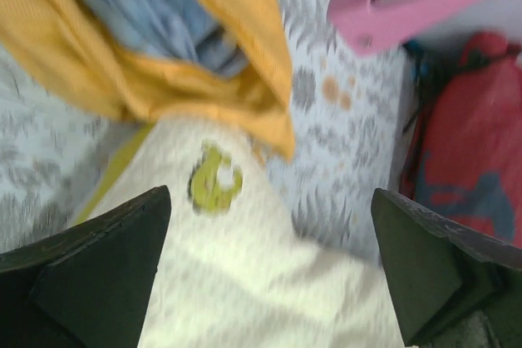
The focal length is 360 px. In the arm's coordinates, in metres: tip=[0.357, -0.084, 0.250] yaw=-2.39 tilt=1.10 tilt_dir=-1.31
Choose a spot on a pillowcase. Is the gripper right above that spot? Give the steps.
Pillowcase: at (130, 57)
Spot straight below the gripper: (121, 179)
Gap right in the picture ≈ 0.011 m
Gap up in the picture ≈ 0.103 m
Picture right, in the arm's axes = (cos(yaw), sin(yaw)) = (cos(-2.39), sin(-2.39)) = (-0.731, -0.683)
Picture up, in the arm's axes = (-sin(yaw), cos(yaw)) = (0.683, -0.731)
Move = gap right · picture right + gap up · picture up = 0.011 · (-0.731, -0.683) + 0.103 · (0.683, -0.731) = (0.062, -0.083) m
Goal = tip + move = (0.357, -0.084) + (0.062, -0.083) = (0.419, -0.167) m
Length of the move = √(0.062² + (-0.083)²) = 0.104 m
Lined up (within 0.02 m)? 0.104 ≥ 0.02, so no
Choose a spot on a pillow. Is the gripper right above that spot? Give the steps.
Pillow: at (254, 289)
Spot straight below the gripper: (121, 179)
Gap right in the picture ≈ 0.110 m
Gap up in the picture ≈ -0.102 m
Picture right, in the arm's axes = (cos(yaw), sin(yaw)) = (cos(-2.39), sin(-2.39)) = (-0.731, -0.683)
Picture up, in the arm's axes = (-sin(yaw), cos(yaw)) = (0.683, -0.731)
Move = gap right · picture right + gap up · picture up = 0.110 · (-0.731, -0.683) + (-0.102) · (0.683, -0.731) = (-0.150, -0.001) m
Goal = tip + move = (0.357, -0.084) + (-0.150, -0.001) = (0.207, -0.085) m
Length of the move = √((-0.150)² + (-0.001)²) = 0.150 m
Lined up (within 0.02 m)? 0.150 ≥ 0.02, so no
